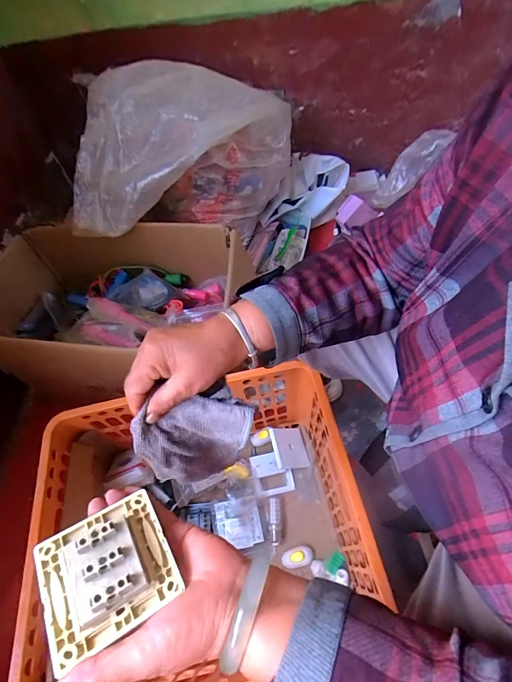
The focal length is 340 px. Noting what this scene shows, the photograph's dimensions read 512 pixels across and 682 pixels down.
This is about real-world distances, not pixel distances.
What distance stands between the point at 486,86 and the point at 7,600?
1790 millimetres

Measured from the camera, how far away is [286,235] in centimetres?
108.3

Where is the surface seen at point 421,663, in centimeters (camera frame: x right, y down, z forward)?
(10.1, 19.8, 21.1)

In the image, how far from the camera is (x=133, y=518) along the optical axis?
0.28 metres

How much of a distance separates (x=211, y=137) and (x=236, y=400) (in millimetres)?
578

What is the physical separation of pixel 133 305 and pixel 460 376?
0.71 meters

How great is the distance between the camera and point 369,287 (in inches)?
13.95

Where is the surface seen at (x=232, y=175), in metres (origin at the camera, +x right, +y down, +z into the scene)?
(-0.057, -0.404, 0.842)

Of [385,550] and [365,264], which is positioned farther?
[385,550]

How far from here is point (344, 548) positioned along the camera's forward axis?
2.020 ft

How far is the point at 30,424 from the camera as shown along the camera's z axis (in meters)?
0.98

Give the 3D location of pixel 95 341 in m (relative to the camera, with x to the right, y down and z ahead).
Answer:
(-0.339, 0.002, 0.729)

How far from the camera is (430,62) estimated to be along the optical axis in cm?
95.4

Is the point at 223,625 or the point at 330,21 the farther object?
the point at 330,21

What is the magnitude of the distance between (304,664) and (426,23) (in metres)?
1.31

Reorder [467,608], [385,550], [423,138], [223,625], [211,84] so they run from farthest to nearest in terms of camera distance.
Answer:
[423,138]
[211,84]
[385,550]
[467,608]
[223,625]

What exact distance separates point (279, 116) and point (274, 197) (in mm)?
254

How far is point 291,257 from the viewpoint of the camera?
1.04m

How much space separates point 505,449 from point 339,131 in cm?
117.8

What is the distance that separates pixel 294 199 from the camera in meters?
1.05

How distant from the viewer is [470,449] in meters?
0.24

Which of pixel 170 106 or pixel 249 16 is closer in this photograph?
pixel 170 106

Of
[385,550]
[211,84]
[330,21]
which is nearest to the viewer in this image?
[385,550]
